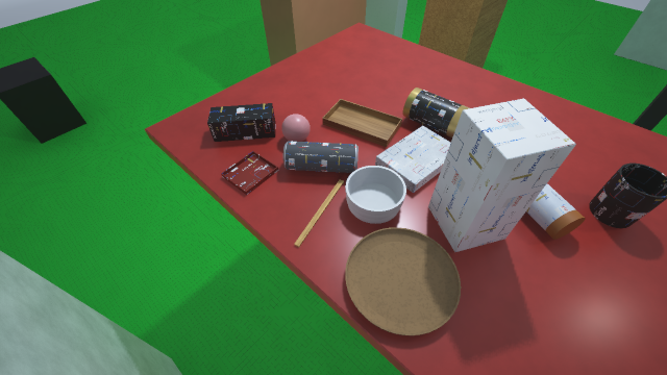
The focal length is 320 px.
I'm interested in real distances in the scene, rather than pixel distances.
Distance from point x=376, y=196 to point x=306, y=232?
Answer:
about 14.1 cm
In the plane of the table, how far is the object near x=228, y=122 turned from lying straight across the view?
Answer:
about 6°
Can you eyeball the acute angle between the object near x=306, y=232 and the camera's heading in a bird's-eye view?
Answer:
about 29°
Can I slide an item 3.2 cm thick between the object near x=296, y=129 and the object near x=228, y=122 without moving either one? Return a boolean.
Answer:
false
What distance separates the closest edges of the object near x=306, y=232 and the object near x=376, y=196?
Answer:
about 2.0 cm
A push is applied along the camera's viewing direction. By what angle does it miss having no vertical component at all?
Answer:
about 50°
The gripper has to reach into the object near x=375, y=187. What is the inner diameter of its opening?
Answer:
about 9.2 cm
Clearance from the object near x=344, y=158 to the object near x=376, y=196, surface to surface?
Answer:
about 1.3 cm
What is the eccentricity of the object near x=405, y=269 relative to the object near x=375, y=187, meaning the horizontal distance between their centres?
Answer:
about 14.6 cm
